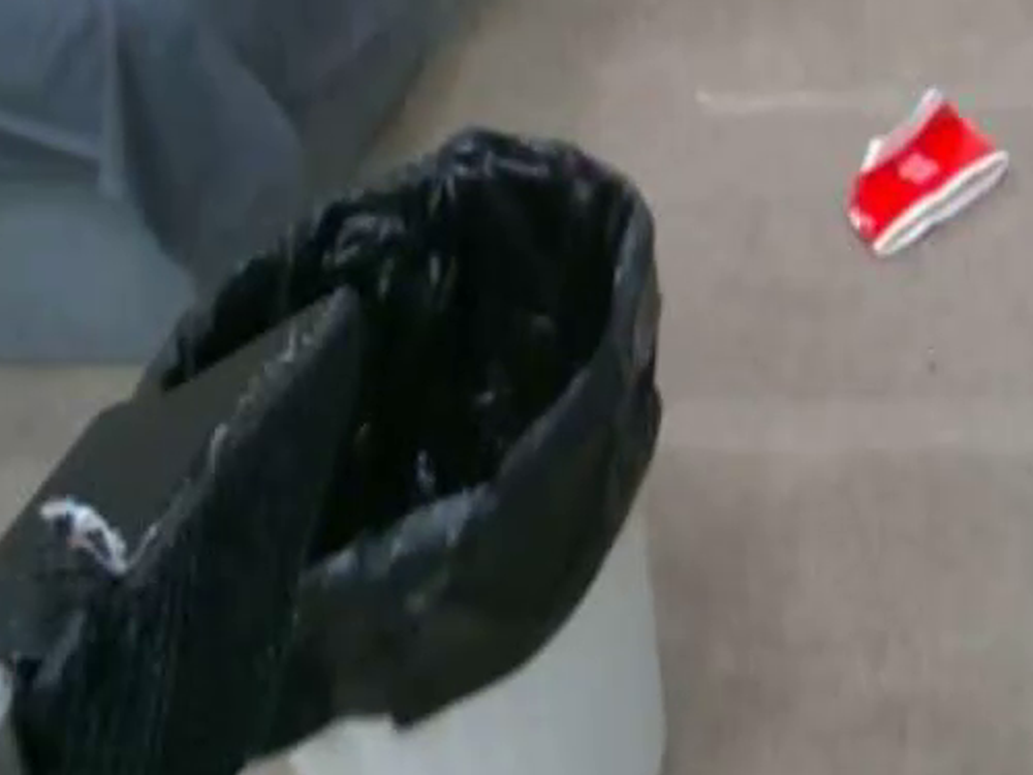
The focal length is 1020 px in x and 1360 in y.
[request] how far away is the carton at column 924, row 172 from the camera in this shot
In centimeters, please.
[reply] approx. 92.4 cm
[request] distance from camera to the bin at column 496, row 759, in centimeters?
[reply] approx. 45.2 cm
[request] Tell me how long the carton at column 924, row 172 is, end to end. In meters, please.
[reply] approx. 0.146 m
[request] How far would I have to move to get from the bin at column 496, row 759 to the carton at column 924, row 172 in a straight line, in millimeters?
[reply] approx. 615 mm
